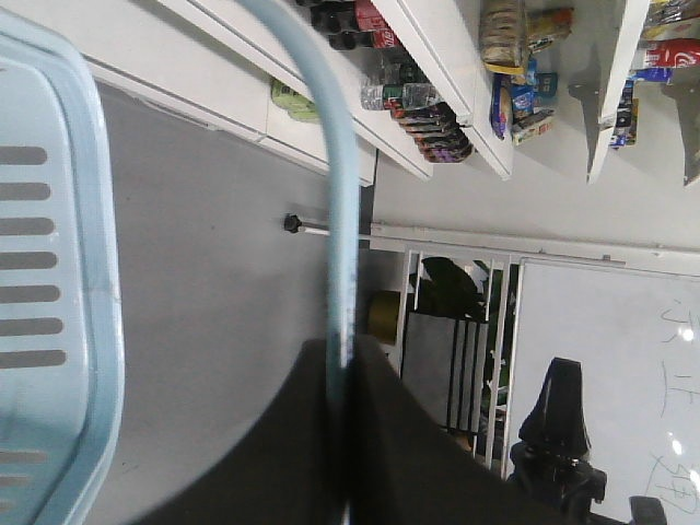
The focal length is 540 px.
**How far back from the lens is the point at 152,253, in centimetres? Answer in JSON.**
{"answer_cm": 132.7}

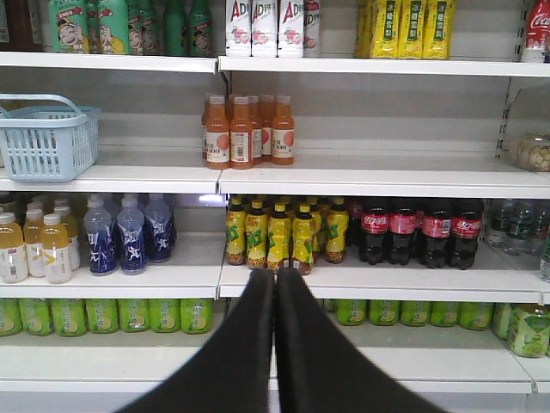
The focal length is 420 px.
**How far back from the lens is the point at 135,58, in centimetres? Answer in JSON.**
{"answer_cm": 96.1}

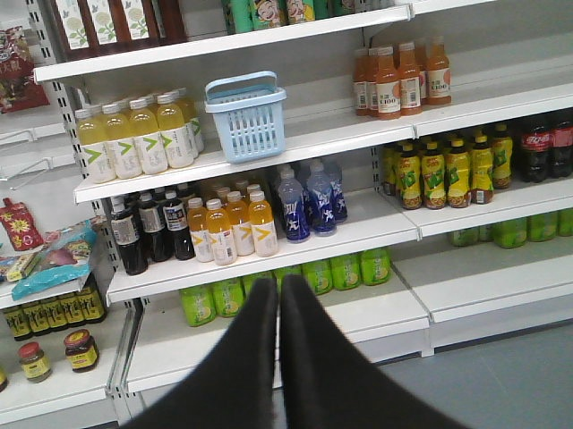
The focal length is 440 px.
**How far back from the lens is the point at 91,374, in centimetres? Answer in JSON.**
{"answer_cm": 127.4}

